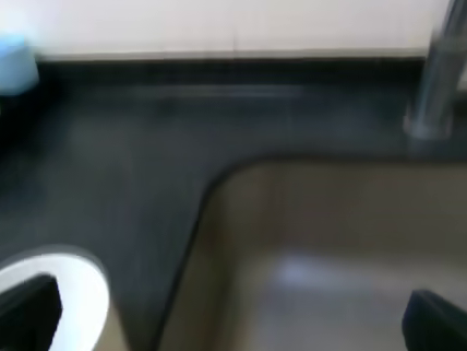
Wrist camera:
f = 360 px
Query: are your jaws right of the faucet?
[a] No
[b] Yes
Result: a
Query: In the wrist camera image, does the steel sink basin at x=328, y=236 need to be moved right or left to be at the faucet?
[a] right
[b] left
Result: a
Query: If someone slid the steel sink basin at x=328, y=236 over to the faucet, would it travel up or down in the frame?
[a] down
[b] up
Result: b
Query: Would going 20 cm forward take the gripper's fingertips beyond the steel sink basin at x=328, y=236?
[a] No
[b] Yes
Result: a
